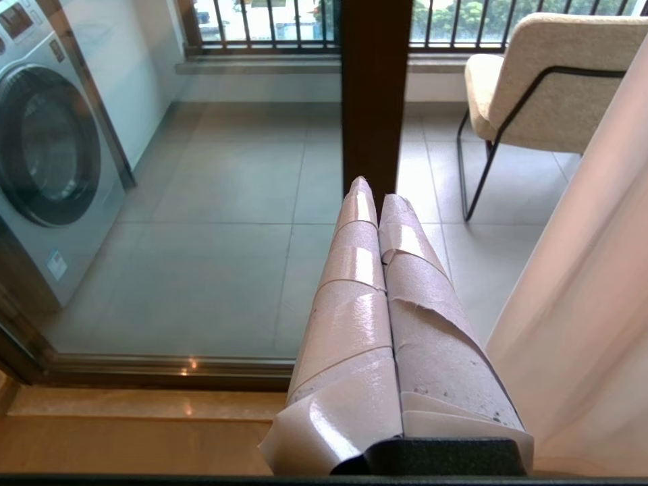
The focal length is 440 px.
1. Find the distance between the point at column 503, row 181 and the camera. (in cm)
Estimated at 195 centimeters.
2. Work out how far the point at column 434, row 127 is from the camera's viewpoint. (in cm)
I'd say 225 centimeters.
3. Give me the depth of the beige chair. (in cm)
It's 132 centimeters away.
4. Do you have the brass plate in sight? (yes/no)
No
